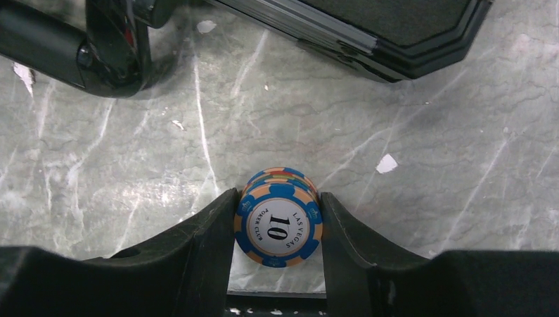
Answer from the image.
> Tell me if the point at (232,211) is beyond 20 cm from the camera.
No
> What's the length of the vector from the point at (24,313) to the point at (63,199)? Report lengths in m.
Around 0.147 m
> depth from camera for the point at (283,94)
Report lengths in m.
Around 0.144 m
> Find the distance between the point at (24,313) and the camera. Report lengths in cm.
Around 3.6 cm
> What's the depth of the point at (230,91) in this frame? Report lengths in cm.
Around 14.4 cm
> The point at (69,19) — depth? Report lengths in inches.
Around 5.5 in
